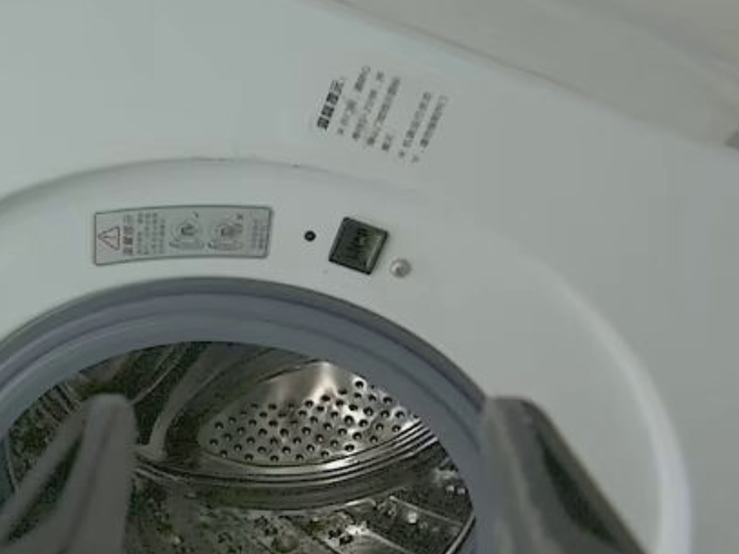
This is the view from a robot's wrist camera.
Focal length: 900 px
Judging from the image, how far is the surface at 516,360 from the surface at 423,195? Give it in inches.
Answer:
Approximately 4.2in.
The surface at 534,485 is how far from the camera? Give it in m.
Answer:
The camera is 0.095m from the surface at 534,485.
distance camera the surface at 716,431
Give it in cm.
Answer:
44.4cm.
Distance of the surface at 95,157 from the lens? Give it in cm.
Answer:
About 37.1cm from the camera.
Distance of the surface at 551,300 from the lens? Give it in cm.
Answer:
Roughly 42.7cm from the viewpoint.
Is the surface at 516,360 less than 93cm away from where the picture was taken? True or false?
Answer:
true
